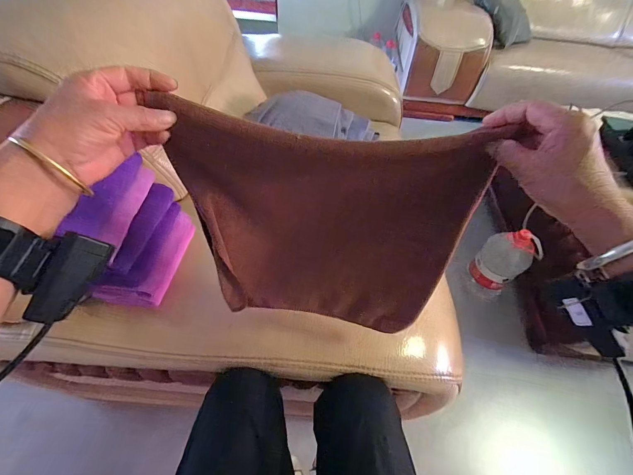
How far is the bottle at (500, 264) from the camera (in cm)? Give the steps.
Endpoints: (470, 290), (534, 236)
Actual size ≈ 33.0 cm
Size in pixels = √((534 - 470)² + (290 - 236)²) = 84 px
Focal length ≈ 300 px
Depth = focal length · actual size / size in pixels = 300 · 33.0 / 84 = 117.9 cm
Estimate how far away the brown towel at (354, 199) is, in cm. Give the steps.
Endpoints: (140, 96), (520, 132)
Actual size ≈ 50.3 cm
Size in pixels = √((520 - 140)² + (132 - 96)²) = 382 px
Depth = focal length · actual size / size in pixels = 300 · 50.3 / 382 = 39.5 cm
